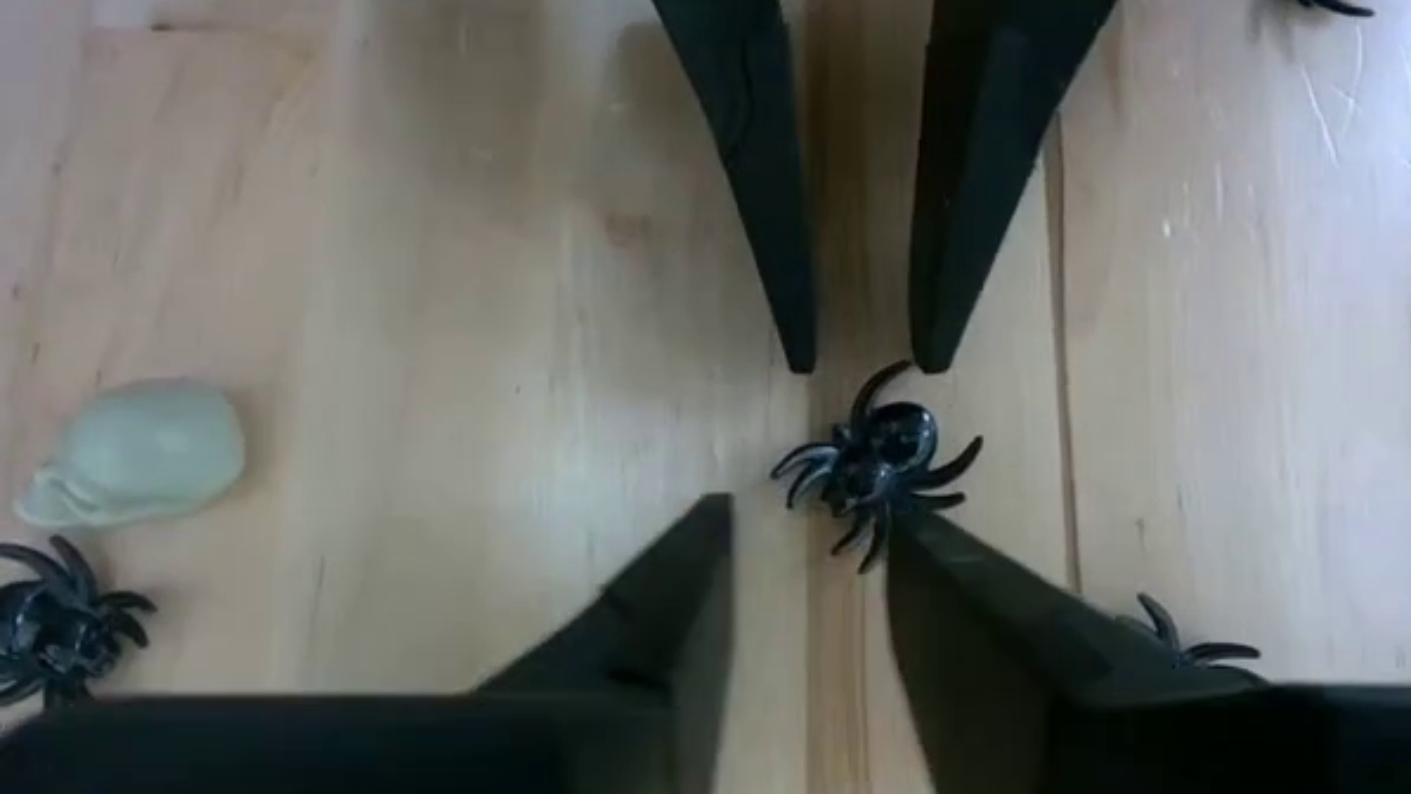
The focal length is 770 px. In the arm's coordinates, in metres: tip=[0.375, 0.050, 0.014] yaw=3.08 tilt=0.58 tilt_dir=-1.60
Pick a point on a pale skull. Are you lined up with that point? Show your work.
Pale skull: at (138, 450)
Spot straight below the gripper: (816, 544)
Gap right in the image: about -0.098 m
Gap up in the image: about 0.012 m
Image right, in the arm's axes = (cos(yaw), sin(yaw)) = (cos(3.08), sin(3.08)) = (-0.998, 0.062)
Image up, in the arm's axes = (-sin(yaw), cos(yaw)) = (-0.062, -0.998)
Move = gap right * image right + gap up * image up = -0.098 * (-0.998, 0.062) + 0.012 * (-0.062, -0.998) = (0.097, -0.018) m
New position = tip + move = (0.375, 0.050) + (0.097, -0.018) = (0.472, 0.032) m
Length of the move = sqrt(0.097^2 + (-0.018)^2) = 0.099 m
Lined up (within 0.02 m)? 0.099 >= 0.02, so no
